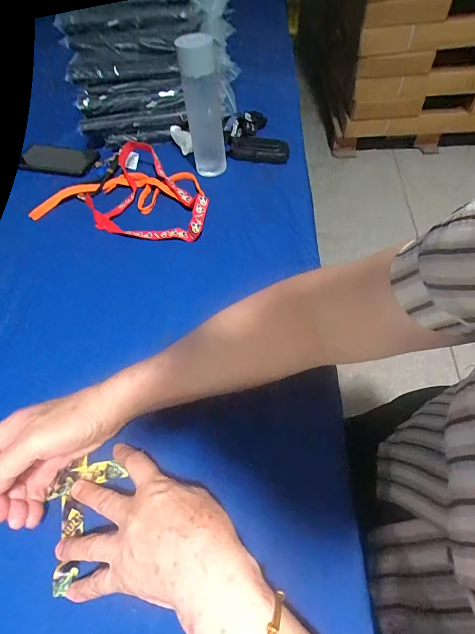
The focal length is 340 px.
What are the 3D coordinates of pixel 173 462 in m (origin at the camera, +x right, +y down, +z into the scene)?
(-0.066, 0.151, 0.351)

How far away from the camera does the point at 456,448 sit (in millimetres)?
215

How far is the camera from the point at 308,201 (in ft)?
1.967

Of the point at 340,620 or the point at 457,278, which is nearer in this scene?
the point at 457,278

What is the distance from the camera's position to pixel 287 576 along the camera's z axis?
29.7 cm

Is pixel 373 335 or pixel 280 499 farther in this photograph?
pixel 280 499

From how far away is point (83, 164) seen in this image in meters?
0.665

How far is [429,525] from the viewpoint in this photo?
1.003ft

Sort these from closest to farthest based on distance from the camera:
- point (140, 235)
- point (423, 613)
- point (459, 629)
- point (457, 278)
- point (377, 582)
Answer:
point (457, 278) → point (459, 629) → point (423, 613) → point (377, 582) → point (140, 235)

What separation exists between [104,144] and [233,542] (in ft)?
2.408

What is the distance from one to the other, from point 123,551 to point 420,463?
11.37 inches

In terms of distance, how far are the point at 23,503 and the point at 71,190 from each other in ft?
1.647

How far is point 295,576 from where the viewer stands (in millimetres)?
297

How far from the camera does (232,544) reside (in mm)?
245

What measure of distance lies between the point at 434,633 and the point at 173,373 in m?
0.310

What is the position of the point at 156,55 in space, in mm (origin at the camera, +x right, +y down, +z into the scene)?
(-152, -489, 631)

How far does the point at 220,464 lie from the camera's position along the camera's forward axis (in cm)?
35.3

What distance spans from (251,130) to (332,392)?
55.9 centimetres

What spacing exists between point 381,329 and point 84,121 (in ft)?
2.257

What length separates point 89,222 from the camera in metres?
0.574

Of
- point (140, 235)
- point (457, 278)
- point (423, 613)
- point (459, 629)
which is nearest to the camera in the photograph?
point (457, 278)

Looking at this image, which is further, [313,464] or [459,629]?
[313,464]

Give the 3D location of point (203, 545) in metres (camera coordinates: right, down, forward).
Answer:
(-0.024, 0.164, 0.242)
